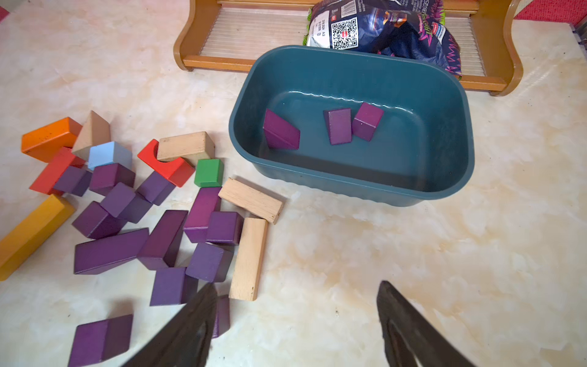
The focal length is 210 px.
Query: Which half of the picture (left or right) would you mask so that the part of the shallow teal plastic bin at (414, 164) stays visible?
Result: left
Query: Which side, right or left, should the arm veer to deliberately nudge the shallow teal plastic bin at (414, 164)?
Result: right
